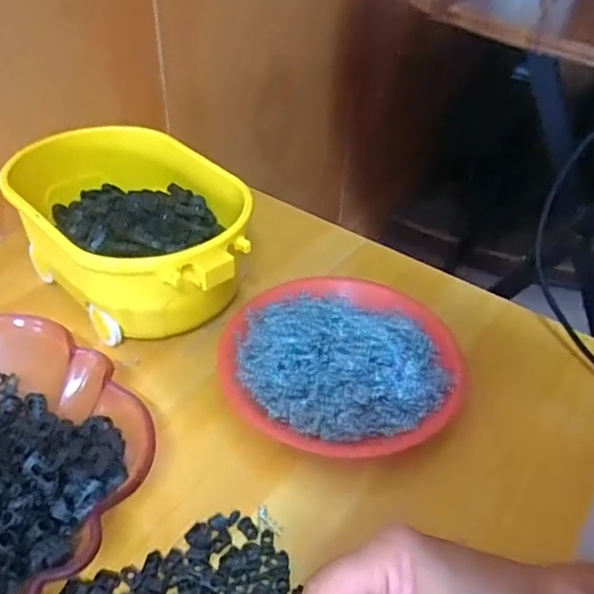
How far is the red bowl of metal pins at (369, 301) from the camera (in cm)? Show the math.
Edges: (217, 367), (464, 367)
True span: about 20.4 cm
Span in the image = 464 - 217 = 247 px
Focal length: about 600 px
Distance = focal length * true span / span in the image = 600 * 20.4 / 247 = 49.6 cm
